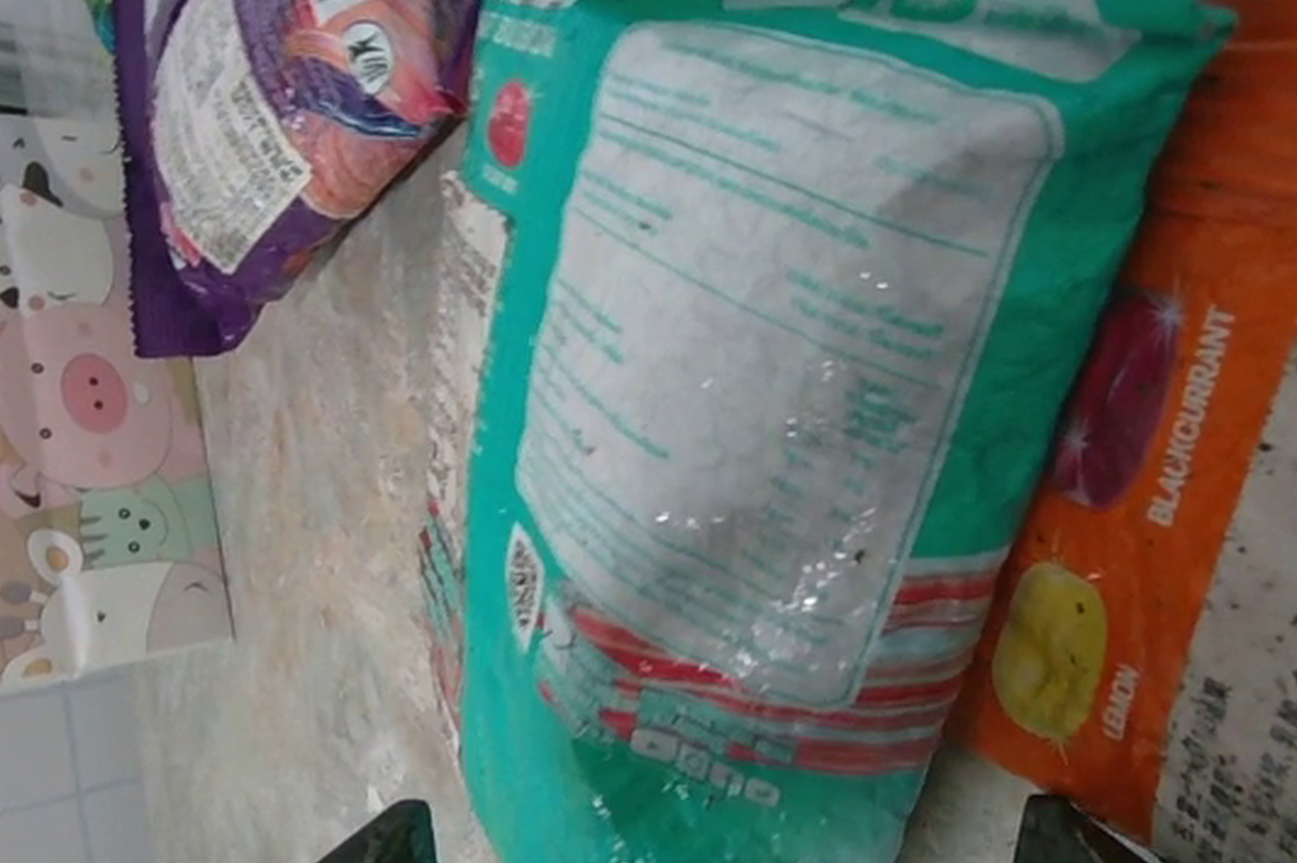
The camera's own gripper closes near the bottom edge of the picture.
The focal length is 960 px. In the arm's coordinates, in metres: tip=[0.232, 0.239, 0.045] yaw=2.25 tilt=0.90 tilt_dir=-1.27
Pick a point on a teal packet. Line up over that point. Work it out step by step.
Teal packet: at (749, 457)
Where the gripper would land: (758, 839)
Offset right in the image: about 0.004 m
Offset up in the image: about 0.039 m
Image right, in the arm's axes = (cos(yaw), sin(yaw)) = (cos(2.25), sin(2.25)) = (-0.628, 0.778)
Image up, in the arm's axes = (-sin(yaw), cos(yaw)) = (-0.778, -0.628)
Move = offset right * image right + offset up * image up = 0.004 * (-0.628, 0.778) + 0.039 * (-0.778, -0.628) = (-0.033, -0.021) m
Goal = tip + move = (0.232, 0.239) + (-0.033, -0.021) = (0.199, 0.218) m
Distance to move = sqrt((-0.033)^2 + (-0.021)^2) = 0.039 m
Already lined up (within 0.02 m)? 0.039 >= 0.02, so no
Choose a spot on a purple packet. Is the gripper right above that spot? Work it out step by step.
Purple packet: at (286, 86)
Where the gripper would land: (758, 839)
Offset right in the image: about -0.123 m
Offset up in the image: about 0.098 m
Image right, in the arm's axes = (cos(yaw), sin(yaw)) = (cos(2.25), sin(2.25)) = (-0.628, 0.778)
Image up, in the arm's axes = (-sin(yaw), cos(yaw)) = (-0.778, -0.628)
Move = offset right * image right + offset up * image up = -0.123 * (-0.628, 0.778) + 0.098 * (-0.778, -0.628) = (0.001, -0.157) m
Goal = tip + move = (0.232, 0.239) + (0.001, -0.157) = (0.233, 0.082) m
Distance to move = sqrt(0.001^2 + (-0.157)^2) = 0.157 m
Lined up (within 0.02 m)? 0.157 >= 0.02, so no
